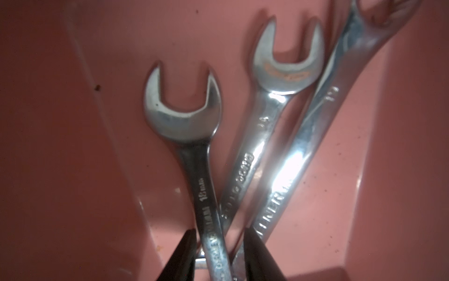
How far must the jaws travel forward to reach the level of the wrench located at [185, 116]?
Around 0.7cm to go.
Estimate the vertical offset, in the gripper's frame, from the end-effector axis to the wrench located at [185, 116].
Move 6.5cm up.
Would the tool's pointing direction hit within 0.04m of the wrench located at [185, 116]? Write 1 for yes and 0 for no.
0
